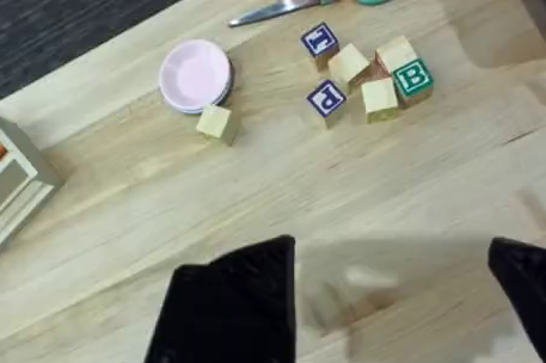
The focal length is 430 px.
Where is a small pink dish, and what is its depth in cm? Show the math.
Position in the image: (196, 72)
Edge pixels: (163, 93), (226, 56)
Span in pixels = sqrt((226 - 163)^2 + (93 - 56)^2) = 73 px
True span ≈ 8.0 cm
Distance = focal length * true span / span in pixels = 430 * 8.0 / 73 = 47.1 cm
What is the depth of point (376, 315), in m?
0.406
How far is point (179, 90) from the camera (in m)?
0.479
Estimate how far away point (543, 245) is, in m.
0.389
